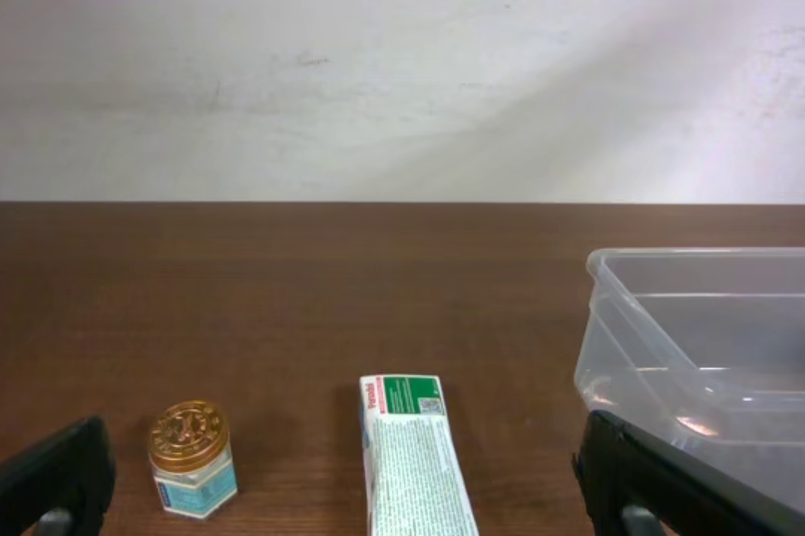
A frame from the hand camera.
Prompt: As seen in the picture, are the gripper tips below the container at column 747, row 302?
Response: yes

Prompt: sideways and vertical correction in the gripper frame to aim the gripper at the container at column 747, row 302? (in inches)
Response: 10.6 in right and 3.5 in down

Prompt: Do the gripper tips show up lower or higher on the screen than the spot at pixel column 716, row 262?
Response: lower

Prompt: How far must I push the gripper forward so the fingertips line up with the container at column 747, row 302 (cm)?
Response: ~21.0 cm

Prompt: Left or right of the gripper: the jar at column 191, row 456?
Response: left

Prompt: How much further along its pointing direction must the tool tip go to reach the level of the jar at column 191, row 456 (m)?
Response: ~0.101 m

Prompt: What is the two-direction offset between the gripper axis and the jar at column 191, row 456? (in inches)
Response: 3.0 in left and 4.5 in down

